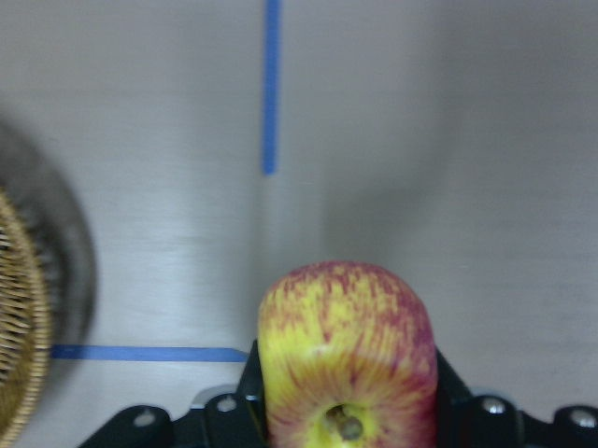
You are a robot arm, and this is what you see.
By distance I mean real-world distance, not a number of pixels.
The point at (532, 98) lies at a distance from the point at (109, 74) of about 0.26 m.
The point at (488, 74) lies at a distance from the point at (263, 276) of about 0.19 m.
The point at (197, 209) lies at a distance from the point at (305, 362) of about 0.19 m.
